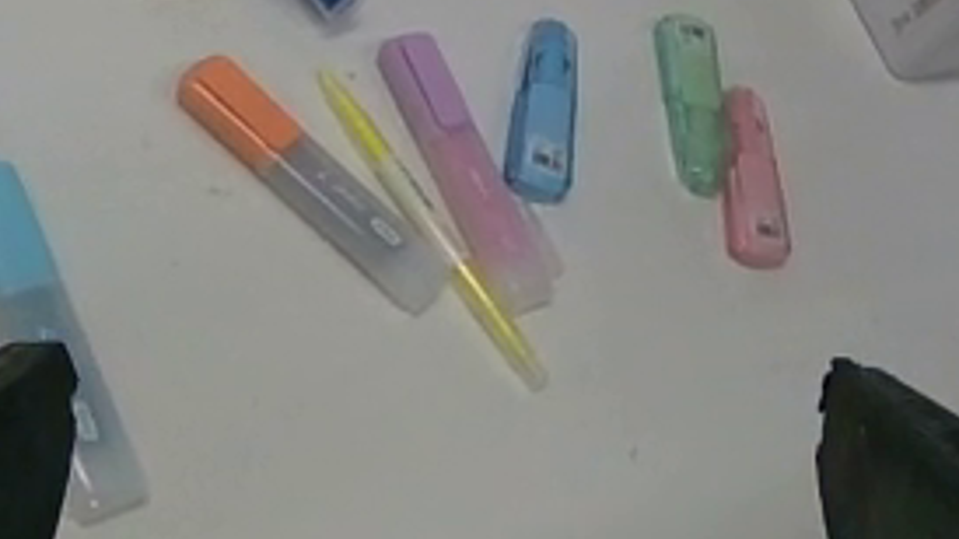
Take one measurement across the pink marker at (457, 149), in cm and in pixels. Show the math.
Physical size ≈ 11.4 cm
Opposite edges: (403, 41), (536, 307)
Size in the image = √((536 − 403)² + (307 − 41)²) = 297 px
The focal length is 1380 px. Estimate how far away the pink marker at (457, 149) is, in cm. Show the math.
Depth = focal length × physical size ÷ size in the image = 1380 × 11.4 ÷ 297 = 53.0 cm
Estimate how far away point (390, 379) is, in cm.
47.7
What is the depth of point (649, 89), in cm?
59.2
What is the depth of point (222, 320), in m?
0.460
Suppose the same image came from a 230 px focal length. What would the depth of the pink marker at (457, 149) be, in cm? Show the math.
Depth = focal length × physical size ÷ size in the image = 230 × 11.4 ÷ 297 = 8.8 cm
